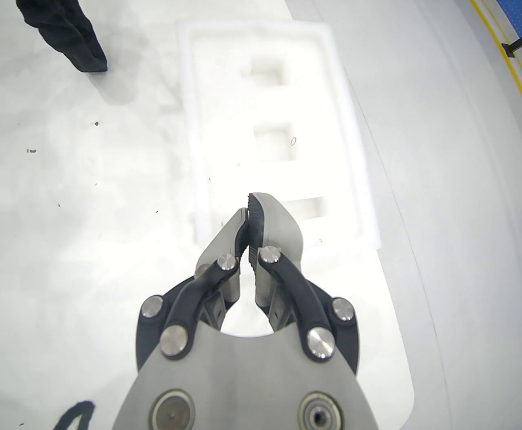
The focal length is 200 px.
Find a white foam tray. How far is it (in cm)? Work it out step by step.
Pixel: (272, 124)
Endpoints: (190, 147), (358, 130)
Apparent size = √((358 - 190)² + (147 - 130)²) = 169 px
Real size ≈ 20.1 cm
Distance = focal length · real size / apparent size = 200 · 20.1 / 169 = 23.8 cm
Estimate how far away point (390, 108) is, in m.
1.032
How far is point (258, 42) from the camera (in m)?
0.235
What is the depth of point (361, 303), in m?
0.256
